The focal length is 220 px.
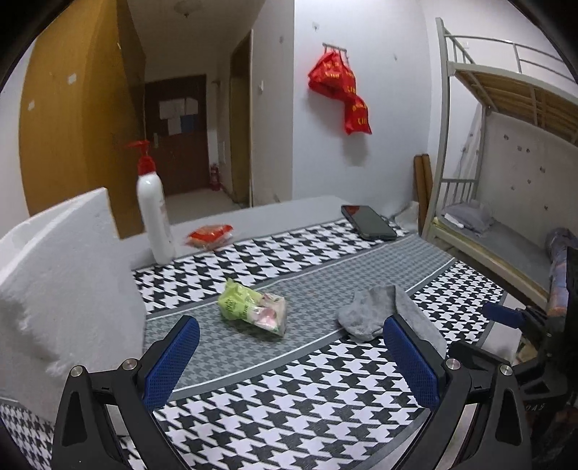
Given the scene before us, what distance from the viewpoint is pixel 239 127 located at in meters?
2.355

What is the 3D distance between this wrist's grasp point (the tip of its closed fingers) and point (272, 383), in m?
0.092

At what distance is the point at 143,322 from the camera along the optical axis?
211 millimetres

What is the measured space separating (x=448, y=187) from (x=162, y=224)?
1.597m

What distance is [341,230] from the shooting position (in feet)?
1.422

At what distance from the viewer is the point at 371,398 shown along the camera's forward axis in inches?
6.03

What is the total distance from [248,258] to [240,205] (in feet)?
8.465

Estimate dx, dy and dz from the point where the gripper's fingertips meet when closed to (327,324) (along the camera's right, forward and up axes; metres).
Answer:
(0.041, 0.102, -0.045)

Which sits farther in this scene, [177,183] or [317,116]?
[177,183]

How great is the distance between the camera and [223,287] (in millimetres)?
284

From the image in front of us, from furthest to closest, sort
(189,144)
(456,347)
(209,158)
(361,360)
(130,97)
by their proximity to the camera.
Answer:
(209,158) > (189,144) > (130,97) > (361,360) > (456,347)

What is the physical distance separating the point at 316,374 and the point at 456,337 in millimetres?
176

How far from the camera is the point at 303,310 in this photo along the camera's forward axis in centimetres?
25.1

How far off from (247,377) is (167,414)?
0.085 metres

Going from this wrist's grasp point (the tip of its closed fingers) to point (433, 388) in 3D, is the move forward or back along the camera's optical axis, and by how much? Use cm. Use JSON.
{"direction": "back", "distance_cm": 7.4}

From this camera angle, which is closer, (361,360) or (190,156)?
(361,360)

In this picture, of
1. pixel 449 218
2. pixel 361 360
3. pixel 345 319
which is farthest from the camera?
pixel 449 218

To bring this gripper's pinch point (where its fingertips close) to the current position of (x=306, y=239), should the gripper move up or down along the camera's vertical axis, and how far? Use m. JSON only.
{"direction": "up", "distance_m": 0.056}

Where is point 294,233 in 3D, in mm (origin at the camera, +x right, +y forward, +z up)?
(8, 422, 35)

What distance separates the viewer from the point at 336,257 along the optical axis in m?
0.351

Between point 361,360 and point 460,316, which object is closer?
point 361,360

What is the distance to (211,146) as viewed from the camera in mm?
3273

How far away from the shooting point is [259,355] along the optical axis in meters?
0.198

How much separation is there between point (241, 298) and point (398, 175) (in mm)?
2042

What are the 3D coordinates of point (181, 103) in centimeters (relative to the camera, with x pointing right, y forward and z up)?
(-174.9, 267.2, 236.8)

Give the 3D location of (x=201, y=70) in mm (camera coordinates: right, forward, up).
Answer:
(-1444, 2503, 2941)

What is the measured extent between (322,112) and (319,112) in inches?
1.09
